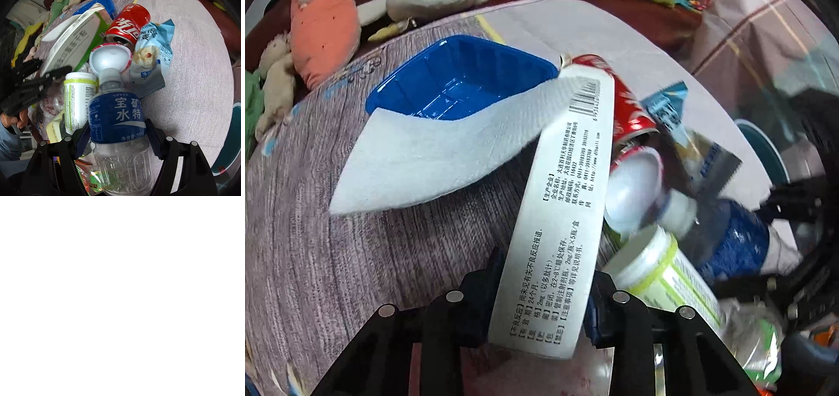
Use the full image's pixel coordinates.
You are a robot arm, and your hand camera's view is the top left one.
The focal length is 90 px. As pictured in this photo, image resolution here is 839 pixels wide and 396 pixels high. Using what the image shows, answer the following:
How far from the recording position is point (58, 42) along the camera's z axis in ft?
0.410

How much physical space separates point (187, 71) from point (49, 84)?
0.234 metres

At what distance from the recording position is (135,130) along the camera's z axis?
0.083m

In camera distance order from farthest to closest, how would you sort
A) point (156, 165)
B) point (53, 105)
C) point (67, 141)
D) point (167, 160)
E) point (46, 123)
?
point (46, 123) → point (53, 105) → point (156, 165) → point (67, 141) → point (167, 160)

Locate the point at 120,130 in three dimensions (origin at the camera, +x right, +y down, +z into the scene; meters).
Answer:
(0.001, 0.029, 0.079)

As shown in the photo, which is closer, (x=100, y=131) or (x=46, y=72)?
(x=100, y=131)

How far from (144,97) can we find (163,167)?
0.099m

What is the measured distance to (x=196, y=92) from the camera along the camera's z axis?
0.104 meters

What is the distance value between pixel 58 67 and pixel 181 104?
214mm

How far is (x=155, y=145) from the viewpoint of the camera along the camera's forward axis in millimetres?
77

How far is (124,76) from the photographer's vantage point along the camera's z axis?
138 millimetres

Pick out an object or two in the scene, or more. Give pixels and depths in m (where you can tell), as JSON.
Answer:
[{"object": "teal bin", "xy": [230, 140]}, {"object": "green band", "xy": [80, 81]}, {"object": "light-blue snack wrapper", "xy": [151, 60]}, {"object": "blue label", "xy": [116, 117], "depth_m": 0.082}, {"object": "red can", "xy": [128, 25]}, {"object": "white cup", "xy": [111, 57]}]

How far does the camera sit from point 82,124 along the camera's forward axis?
11.3 centimetres

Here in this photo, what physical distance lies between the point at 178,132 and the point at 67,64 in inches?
8.64

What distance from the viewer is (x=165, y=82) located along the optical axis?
0.123m

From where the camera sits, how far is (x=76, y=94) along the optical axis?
0.112 meters

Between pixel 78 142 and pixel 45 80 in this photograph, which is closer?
pixel 78 142

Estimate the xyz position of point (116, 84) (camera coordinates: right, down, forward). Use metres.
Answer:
(-0.003, -0.015, 0.110)
